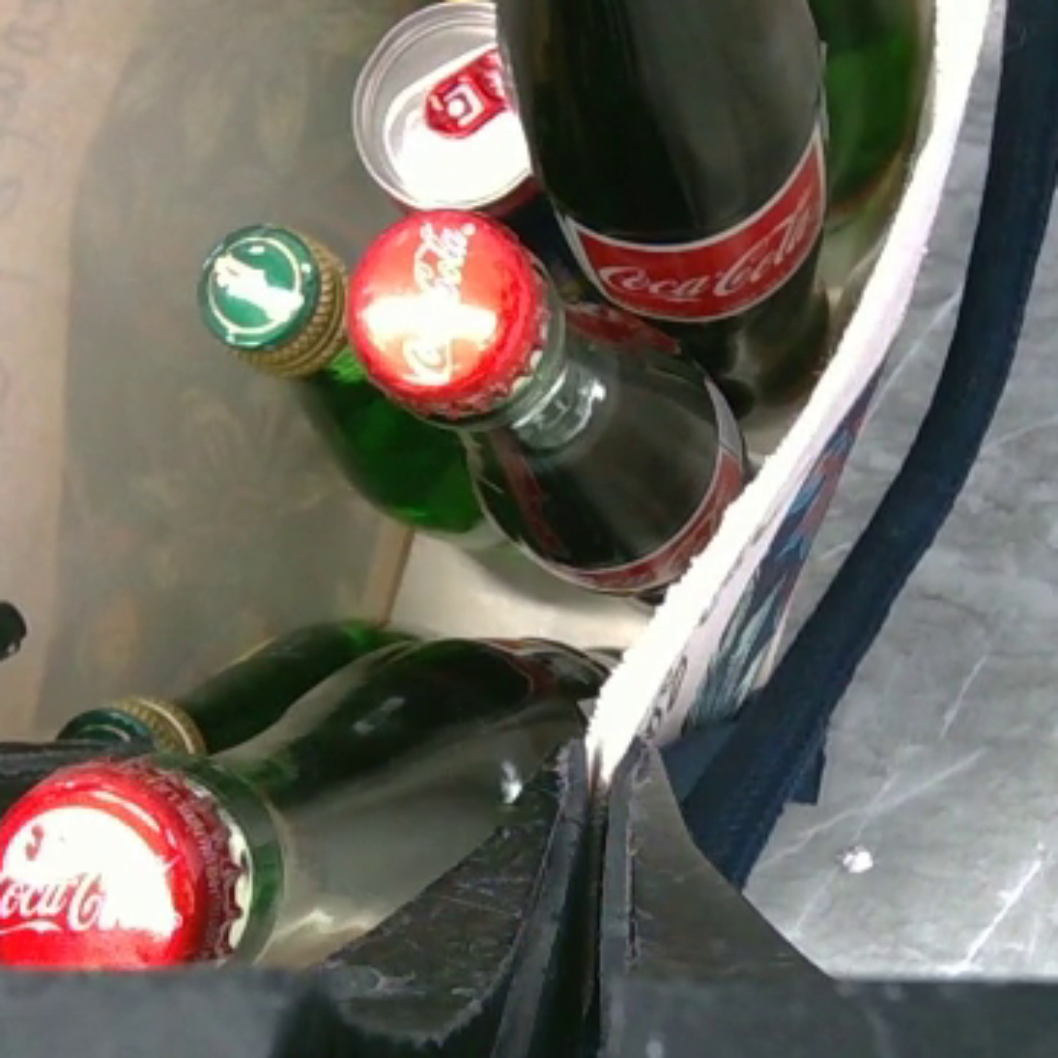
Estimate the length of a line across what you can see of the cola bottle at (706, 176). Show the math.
Real span ≈ 5.6 cm
Edges: (543, 179), (824, 174)
Span in pixels = √((824 − 543)² + (179 − 174)²) = 281 px
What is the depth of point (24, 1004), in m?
0.033
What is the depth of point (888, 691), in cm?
37.9
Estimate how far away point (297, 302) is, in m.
0.217
